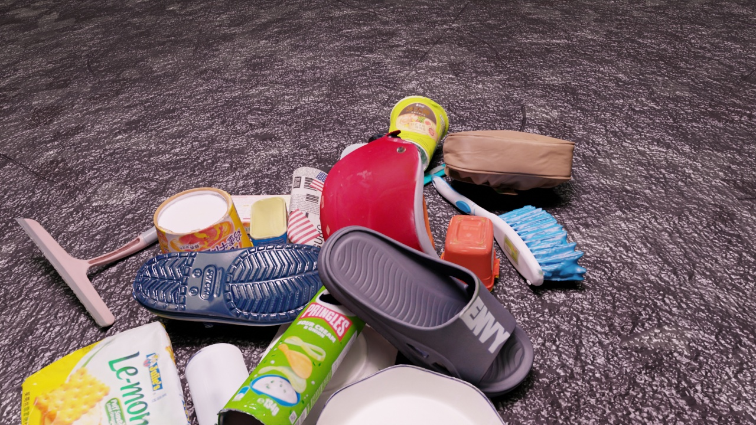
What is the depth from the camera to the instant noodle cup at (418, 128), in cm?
97.6
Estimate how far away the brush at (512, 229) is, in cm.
82.5
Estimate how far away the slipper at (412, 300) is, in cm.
57.2
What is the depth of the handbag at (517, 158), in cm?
87.5
